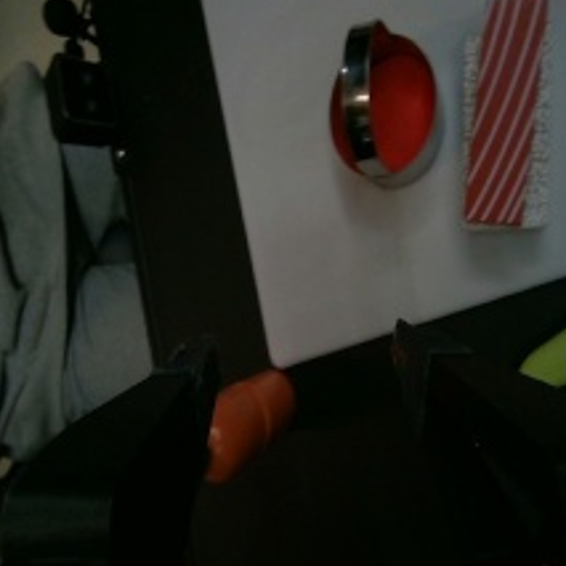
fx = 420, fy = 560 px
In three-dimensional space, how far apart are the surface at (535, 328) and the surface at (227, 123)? I get 19.9 cm.
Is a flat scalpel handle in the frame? no
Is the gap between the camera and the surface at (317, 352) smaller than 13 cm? no
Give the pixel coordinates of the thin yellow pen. The camera can't see the thin yellow pen from here.
